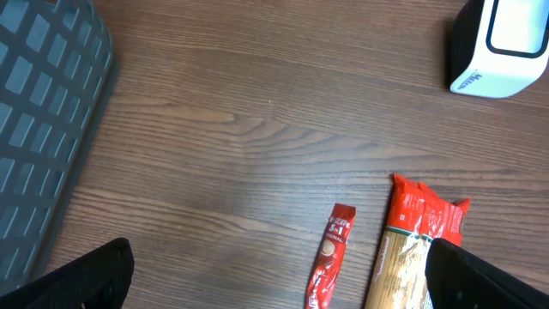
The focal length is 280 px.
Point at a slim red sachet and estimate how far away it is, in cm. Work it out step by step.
Pixel: (321, 287)
Edges: (318, 254), (341, 261)
Apparent size = √((341 − 318)² + (261 − 254)²) = 24 px
Real size ≈ 2.6 cm
Distance = focal length × real size / apparent size = 280 × 2.6 / 24 = 30.3 cm
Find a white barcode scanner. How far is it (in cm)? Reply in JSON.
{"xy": [498, 51], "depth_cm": 32.1}
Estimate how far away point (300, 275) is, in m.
0.32
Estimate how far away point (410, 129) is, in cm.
36.4
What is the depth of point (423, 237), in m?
0.31
